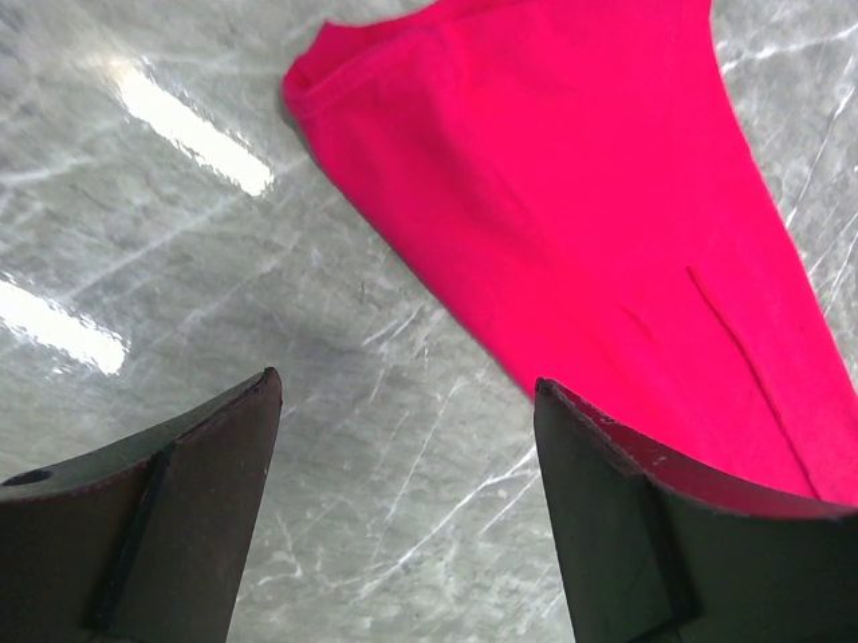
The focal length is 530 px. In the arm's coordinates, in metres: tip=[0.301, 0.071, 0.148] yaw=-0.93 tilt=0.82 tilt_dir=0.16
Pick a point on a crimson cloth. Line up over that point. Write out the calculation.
Crimson cloth: at (546, 153)
Spot straight below the gripper: (299, 314)
Offset right in the picture ~ 0.144 m
Offset up in the picture ~ 0.090 m
Picture right, in the arm's axes = (cos(yaw), sin(yaw)) = (cos(-0.93), sin(-0.93)) = (0.598, -0.802)
Picture up, in the arm's axes = (-sin(yaw), cos(yaw)) = (0.802, 0.598)
Move = offset right * picture right + offset up * picture up = 0.144 * (0.598, -0.802) + 0.090 * (0.802, 0.598) = (0.158, -0.062) m
Target = tip + move = (0.301, 0.071) + (0.158, -0.062) = (0.459, 0.009) m
Length of the move = sqrt(0.158**2 + (-0.062)**2) = 0.170 m
Already lined up (within 0.02 m)? 0.170 >= 0.02, so no
